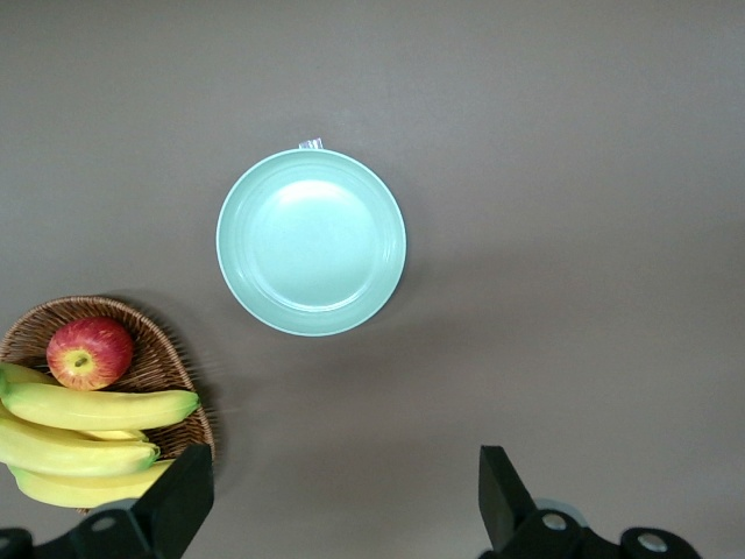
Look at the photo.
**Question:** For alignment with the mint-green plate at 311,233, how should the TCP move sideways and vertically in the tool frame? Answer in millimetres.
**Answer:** left by 60 mm and up by 89 mm

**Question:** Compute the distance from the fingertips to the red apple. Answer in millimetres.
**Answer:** 392 mm

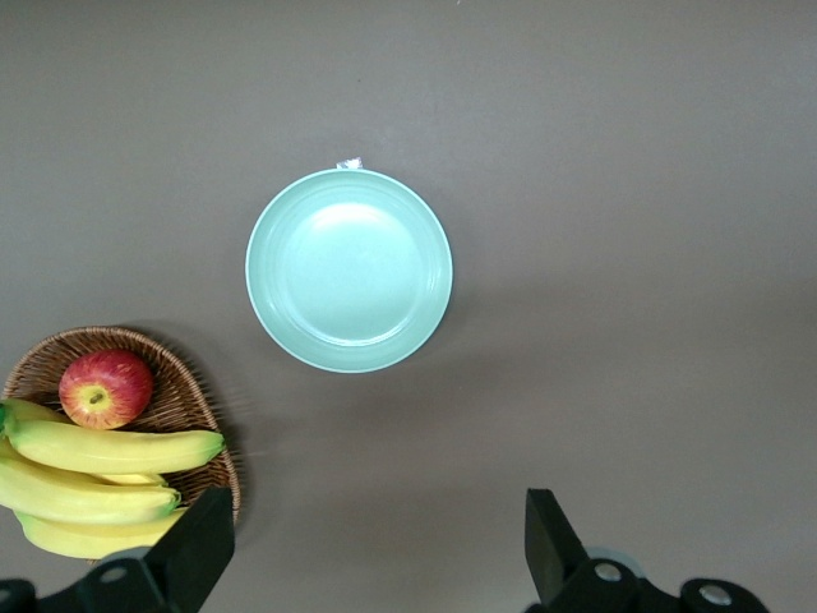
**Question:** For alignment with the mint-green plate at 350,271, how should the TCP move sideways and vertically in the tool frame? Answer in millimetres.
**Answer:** left by 52 mm and up by 73 mm

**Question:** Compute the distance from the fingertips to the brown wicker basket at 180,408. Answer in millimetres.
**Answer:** 417 mm

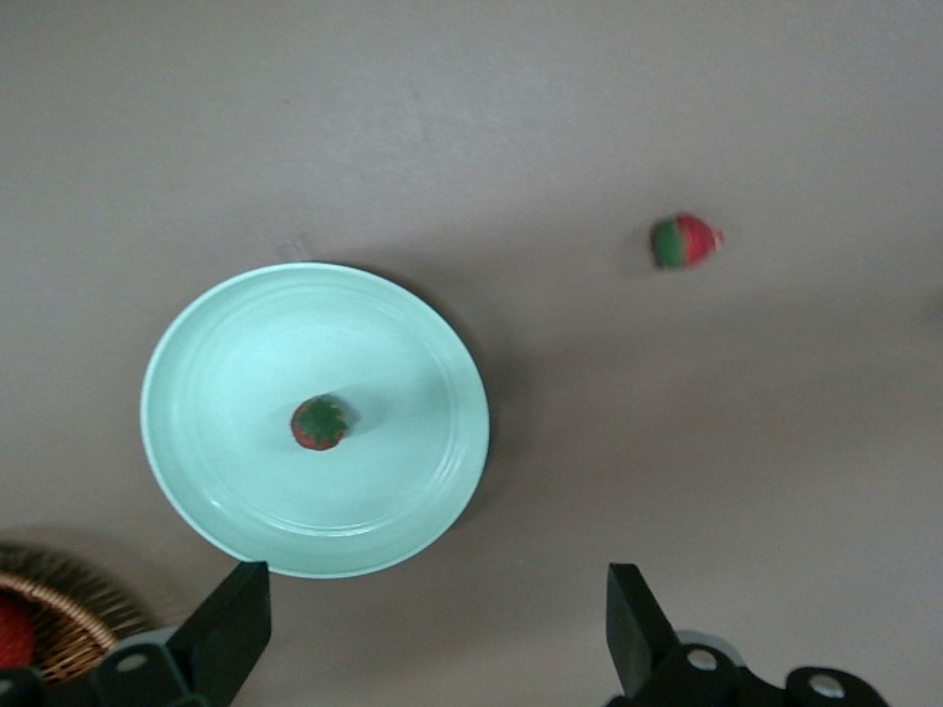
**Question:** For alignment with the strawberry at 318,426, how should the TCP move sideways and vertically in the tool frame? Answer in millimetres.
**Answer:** left by 80 mm and up by 10 mm

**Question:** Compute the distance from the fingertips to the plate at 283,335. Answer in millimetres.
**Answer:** 213 mm

